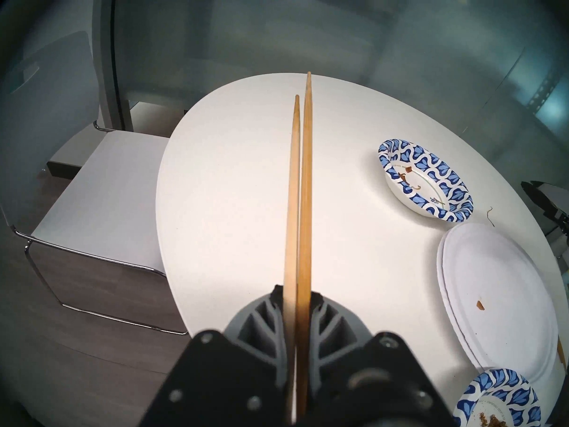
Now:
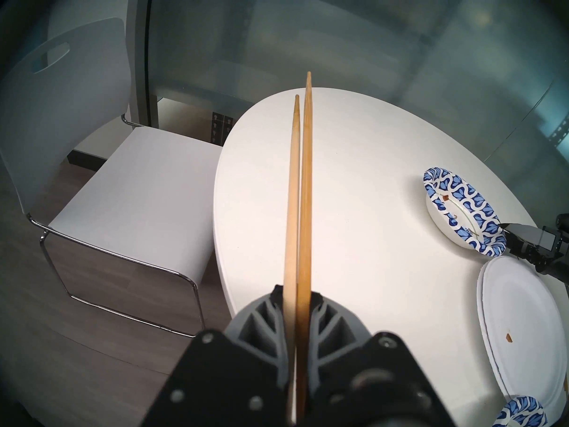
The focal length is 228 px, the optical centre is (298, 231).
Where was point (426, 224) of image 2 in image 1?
[385, 196]
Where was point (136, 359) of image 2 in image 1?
[130, 360]
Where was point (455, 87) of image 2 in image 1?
[423, 62]
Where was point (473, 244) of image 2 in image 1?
[431, 210]
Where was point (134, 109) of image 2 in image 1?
[106, 115]
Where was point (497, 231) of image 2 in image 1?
[464, 197]
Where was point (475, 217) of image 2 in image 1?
[441, 186]
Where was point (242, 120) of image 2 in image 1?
[193, 111]
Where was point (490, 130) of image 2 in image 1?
[464, 103]
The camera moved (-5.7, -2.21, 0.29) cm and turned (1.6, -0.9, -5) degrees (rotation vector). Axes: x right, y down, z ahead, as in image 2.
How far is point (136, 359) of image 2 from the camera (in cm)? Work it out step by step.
Same point in image 1: (130, 360)
Lens distortion: too large to triangulate
Depth ≈ 69.4 cm
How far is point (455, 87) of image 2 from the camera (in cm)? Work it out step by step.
Same point in image 1: (423, 62)
Lens distortion: too large to triangulate
Depth ≈ 67.9 cm
